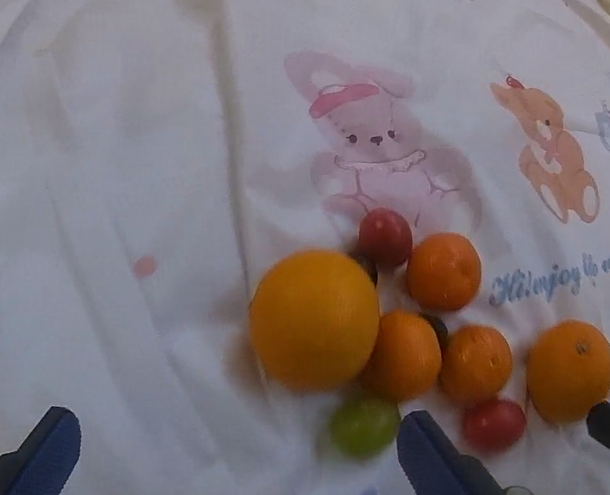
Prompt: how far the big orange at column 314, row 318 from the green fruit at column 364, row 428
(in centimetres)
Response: 5.8 centimetres

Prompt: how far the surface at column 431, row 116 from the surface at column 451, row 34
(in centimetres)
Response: 12.2 centimetres

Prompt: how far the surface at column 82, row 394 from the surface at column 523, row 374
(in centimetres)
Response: 24.7 centimetres

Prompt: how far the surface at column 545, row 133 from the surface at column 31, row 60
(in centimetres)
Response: 39.9 centimetres

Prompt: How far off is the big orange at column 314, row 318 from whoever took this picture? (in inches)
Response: 6.1 inches

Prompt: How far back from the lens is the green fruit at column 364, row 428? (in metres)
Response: 0.163 metres

